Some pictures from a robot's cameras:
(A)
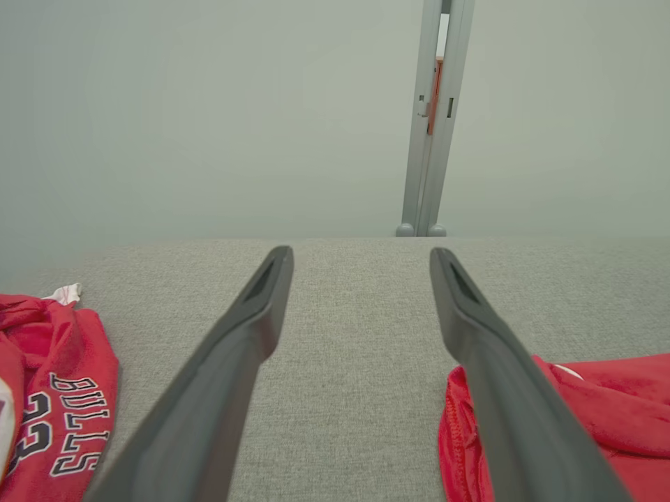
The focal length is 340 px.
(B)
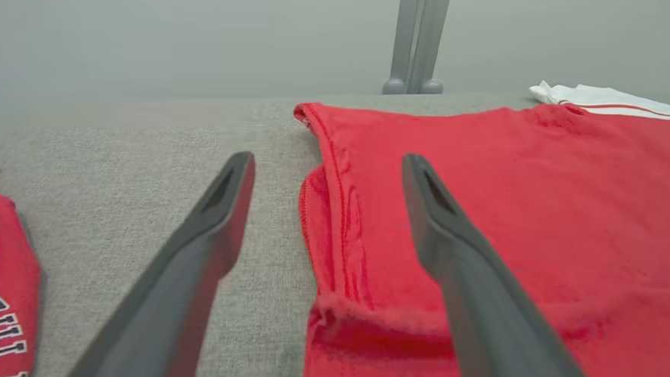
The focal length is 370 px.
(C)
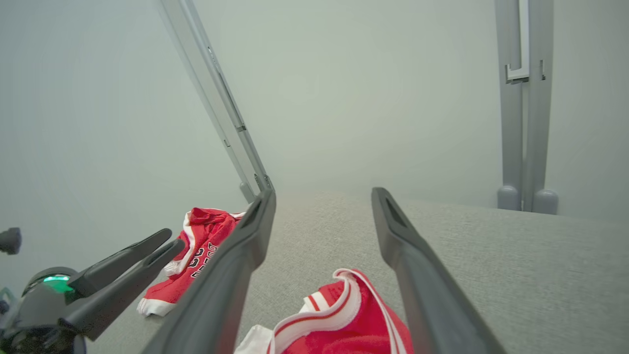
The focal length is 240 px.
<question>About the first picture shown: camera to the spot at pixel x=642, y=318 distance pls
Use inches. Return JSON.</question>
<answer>{"answer_in": 11.2}</answer>
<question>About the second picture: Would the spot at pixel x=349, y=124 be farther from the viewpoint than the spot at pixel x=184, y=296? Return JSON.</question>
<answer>{"answer": true}</answer>
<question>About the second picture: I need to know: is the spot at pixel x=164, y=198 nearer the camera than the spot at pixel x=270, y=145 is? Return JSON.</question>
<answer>{"answer": true}</answer>
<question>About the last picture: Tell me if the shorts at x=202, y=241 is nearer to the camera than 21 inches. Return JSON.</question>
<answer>{"answer": true}</answer>
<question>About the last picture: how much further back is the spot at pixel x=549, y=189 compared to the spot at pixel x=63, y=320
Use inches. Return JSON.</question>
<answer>{"answer_in": 13.3}</answer>
